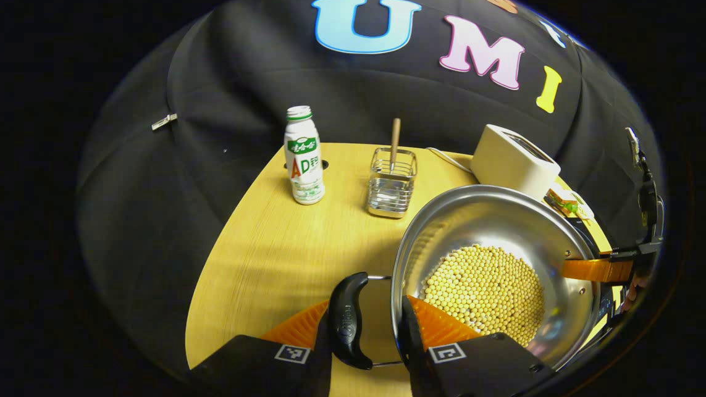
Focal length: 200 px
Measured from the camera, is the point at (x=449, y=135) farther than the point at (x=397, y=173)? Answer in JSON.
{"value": true}
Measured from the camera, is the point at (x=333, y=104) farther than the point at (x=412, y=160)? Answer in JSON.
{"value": true}
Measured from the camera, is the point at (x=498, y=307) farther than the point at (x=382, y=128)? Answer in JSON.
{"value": false}
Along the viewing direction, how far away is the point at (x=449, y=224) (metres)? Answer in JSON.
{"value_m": 0.195}
